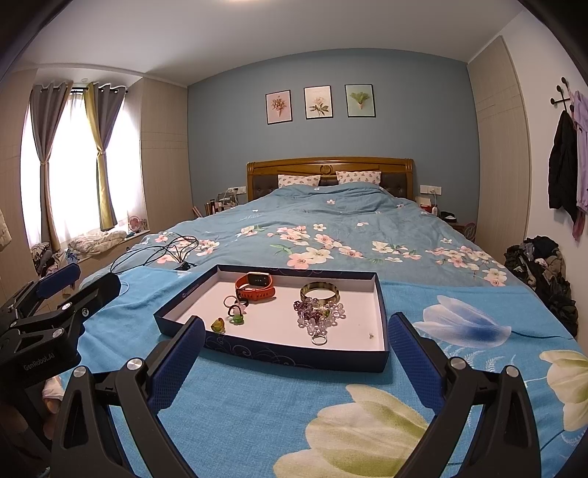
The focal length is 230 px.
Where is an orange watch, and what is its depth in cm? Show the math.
Location: (260, 281)
Opposite edges: (235, 288), (272, 284)
Span in the image = √((272 − 235)² + (288 − 284)²) = 37 px
Real span ≈ 6.7 cm
Depth = focal length × real span / span in the image = 230 × 6.7 / 37 = 41.6 cm
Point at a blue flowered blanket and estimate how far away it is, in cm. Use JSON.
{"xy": [239, 417], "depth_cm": 16.0}
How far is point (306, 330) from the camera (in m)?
0.281
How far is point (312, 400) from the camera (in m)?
0.179
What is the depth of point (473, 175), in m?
1.789
